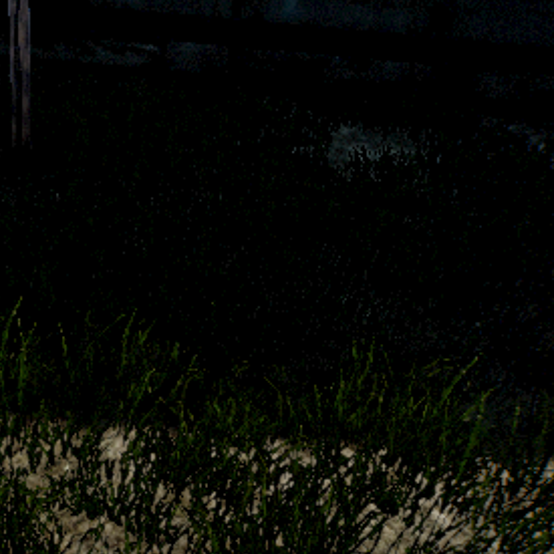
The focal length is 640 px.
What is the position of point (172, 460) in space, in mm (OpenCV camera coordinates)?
(-661, 1095, 3819)

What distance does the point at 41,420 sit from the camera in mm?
4190

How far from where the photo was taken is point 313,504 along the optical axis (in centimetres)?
369

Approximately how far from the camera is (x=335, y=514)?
3.87 metres

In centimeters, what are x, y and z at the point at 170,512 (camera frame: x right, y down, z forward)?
(-65, 135, 368)

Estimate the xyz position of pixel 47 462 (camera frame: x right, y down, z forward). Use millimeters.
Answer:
(-1455, 1161, 3837)

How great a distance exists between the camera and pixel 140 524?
3.18m

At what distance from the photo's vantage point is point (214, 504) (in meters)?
3.97

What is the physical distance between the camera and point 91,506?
3592 mm

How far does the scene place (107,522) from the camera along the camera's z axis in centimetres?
368

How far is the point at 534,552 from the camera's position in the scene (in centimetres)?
414

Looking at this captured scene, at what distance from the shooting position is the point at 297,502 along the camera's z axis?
376cm
